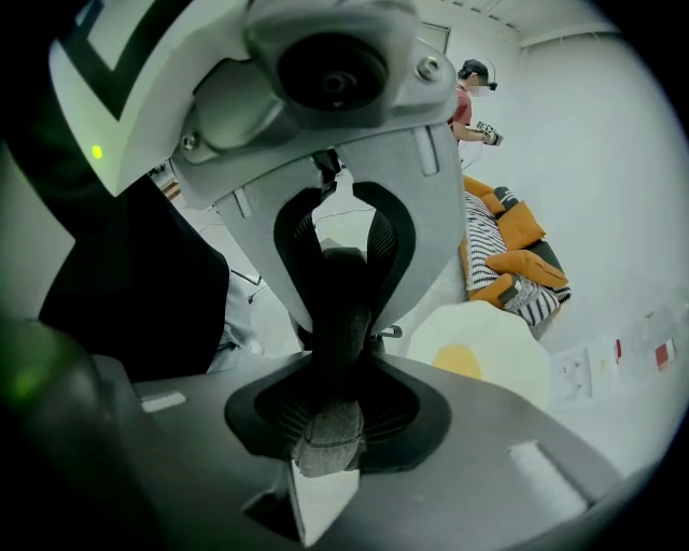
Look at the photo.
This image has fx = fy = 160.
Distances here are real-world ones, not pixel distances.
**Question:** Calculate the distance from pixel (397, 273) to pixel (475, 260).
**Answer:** around 134.6 centimetres

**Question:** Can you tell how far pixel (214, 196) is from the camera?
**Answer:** around 5.7 centimetres

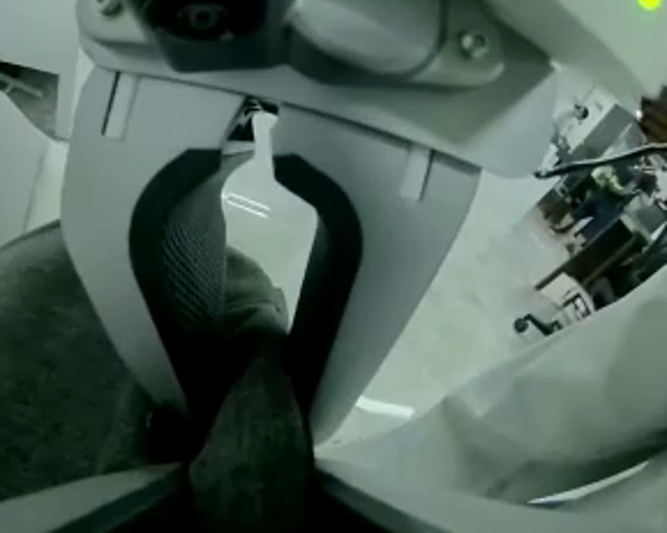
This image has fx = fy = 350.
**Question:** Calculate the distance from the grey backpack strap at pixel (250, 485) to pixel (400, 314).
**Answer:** around 6.1 centimetres

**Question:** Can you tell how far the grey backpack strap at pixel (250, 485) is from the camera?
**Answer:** around 6.6 centimetres

